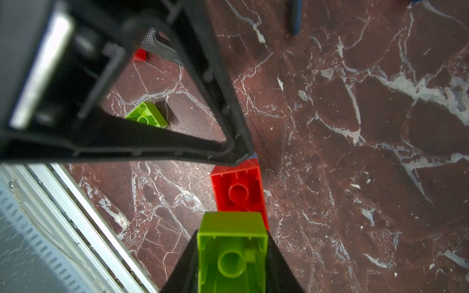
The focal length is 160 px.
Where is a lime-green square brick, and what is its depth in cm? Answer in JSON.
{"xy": [232, 234], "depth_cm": 7.4}
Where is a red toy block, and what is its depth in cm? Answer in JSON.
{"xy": [142, 55], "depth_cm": 19.0}
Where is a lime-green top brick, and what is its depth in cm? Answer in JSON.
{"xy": [145, 114], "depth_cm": 19.2}
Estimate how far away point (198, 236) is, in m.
0.074
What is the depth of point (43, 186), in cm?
23.8
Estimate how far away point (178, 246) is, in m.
0.233
